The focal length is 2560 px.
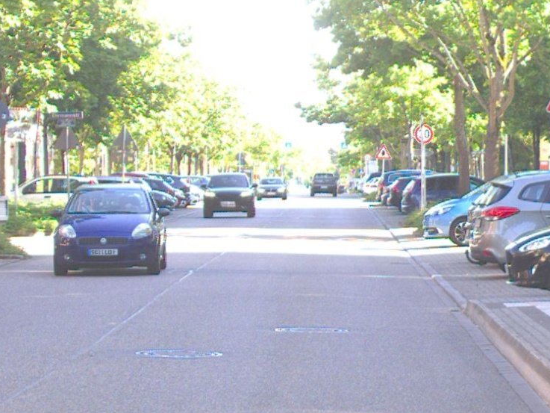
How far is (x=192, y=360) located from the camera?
71.5ft

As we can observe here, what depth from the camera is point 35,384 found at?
19106 millimetres

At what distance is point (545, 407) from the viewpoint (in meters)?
18.2

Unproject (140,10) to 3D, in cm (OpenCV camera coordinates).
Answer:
(-378, -551, 7231)

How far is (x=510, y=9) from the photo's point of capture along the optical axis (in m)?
68.7

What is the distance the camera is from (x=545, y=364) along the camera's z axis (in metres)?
21.4

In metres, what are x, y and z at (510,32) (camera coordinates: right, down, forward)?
(6.13, -4.48, 66.29)

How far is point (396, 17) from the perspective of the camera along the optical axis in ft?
239

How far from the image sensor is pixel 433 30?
68.3 m

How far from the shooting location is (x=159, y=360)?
856 inches

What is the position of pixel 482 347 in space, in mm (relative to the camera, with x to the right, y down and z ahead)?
(1969, 1332, 24257)

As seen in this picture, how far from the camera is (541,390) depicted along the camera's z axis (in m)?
19.7
